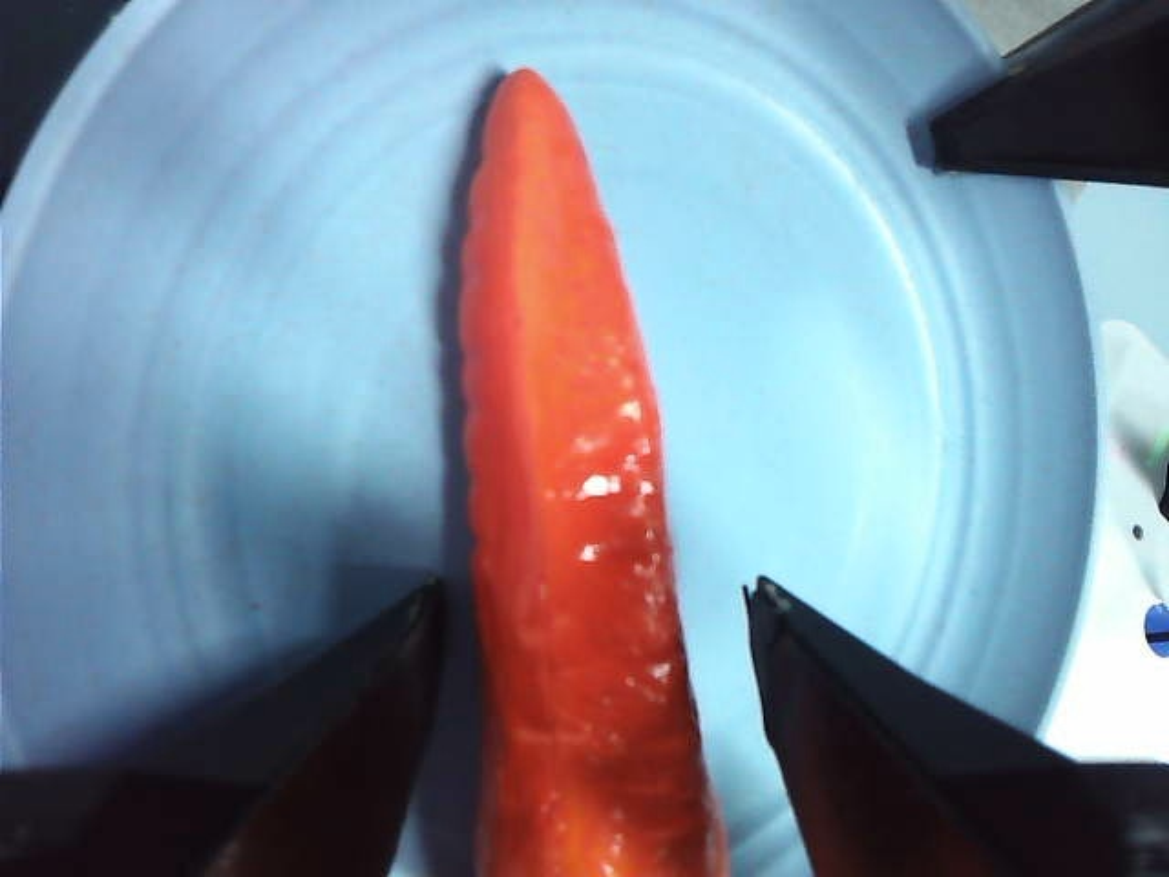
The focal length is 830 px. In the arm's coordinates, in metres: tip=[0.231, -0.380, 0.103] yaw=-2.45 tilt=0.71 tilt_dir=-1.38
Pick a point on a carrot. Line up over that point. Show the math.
Carrot: at (568, 475)
Going straight down, the gripper lands at: (597, 607)
Error right in the image ≈ -0.010 m
Error up in the image ≈ 0.018 m
Image right, in the arm's axes = (cos(yaw), sin(yaw)) = (cos(-2.45), sin(-2.45)) = (-0.770, -0.638)
Image up, in the arm's axes = (-sin(yaw), cos(yaw)) = (0.638, -0.770)
Move = error right · image right + error up · image up = -0.010 · (-0.770, -0.638) + 0.018 · (0.638, -0.770) = (0.019, -0.007) m
New position = tip + move = (0.231, -0.380) + (0.019, -0.007) = (0.250, -0.387) m
Length of the move = √(0.019² + (-0.007)²) = 0.02025 m
Lined up before moving (within 0.02 m)? 0.02025 ≥ 0.02, so no
